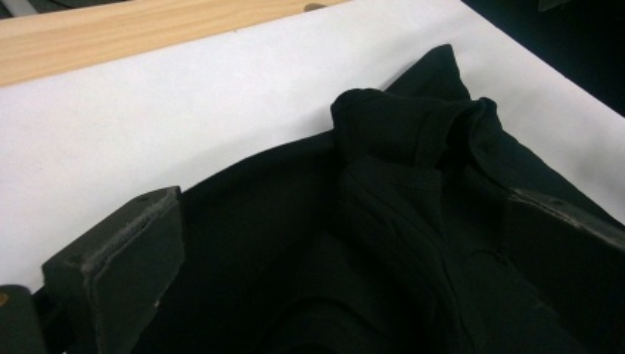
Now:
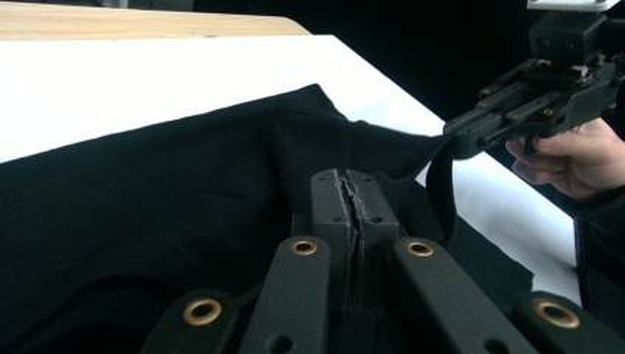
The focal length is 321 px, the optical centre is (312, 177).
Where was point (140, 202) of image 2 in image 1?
[295, 210]
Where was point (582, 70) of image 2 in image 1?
out of view
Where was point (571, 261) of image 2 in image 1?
out of view
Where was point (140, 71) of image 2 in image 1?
[264, 62]
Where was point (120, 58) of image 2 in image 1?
[244, 50]
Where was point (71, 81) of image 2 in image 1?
[212, 84]
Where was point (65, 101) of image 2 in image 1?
[212, 106]
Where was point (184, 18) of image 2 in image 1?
out of view
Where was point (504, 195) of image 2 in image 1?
out of view
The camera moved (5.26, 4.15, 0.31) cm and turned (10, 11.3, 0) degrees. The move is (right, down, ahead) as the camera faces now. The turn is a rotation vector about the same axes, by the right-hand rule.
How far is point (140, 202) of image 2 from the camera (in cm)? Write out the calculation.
Same point in image 1: (295, 210)
Lens distortion: small
Corrected for the turn = (295, 210) rotated by (-10, -11.3, 0) degrees = (228, 270)
Shift in x = 228 − 140 = 88 px
Pixels from centre = 228 − 312 = -84 px
Depth = (focal length × move right − pixels from centre × move ahead) / shift = (321 × 5.26 − (-84) × 0.31) / 88 = (1688.46 − (-26.04)) / 88 = 1714.5 / 88 = 19.5 cm
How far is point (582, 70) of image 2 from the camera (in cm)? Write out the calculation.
Same point in image 1: out of view, so can't triangulate
Depth ≈ 23.6 cm
